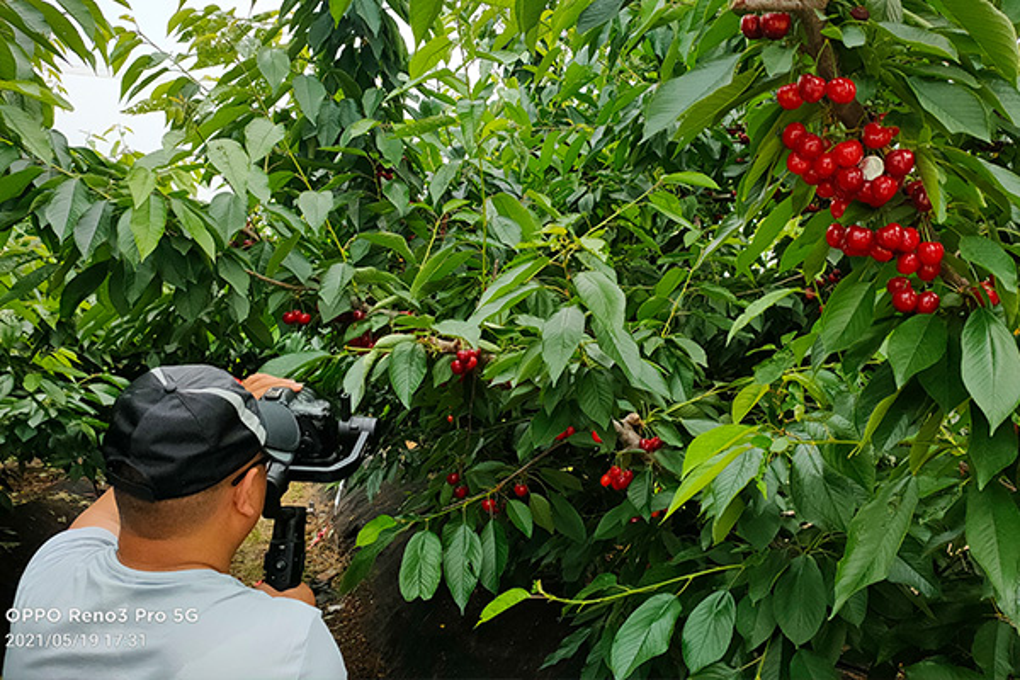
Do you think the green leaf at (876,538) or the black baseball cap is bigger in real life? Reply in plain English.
The black baseball cap is larger.
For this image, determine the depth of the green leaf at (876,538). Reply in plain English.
The green leaf at (876,538) sits about 0.915m away.
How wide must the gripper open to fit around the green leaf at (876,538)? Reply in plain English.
About 0.052m.
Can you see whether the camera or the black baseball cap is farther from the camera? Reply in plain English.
the camera
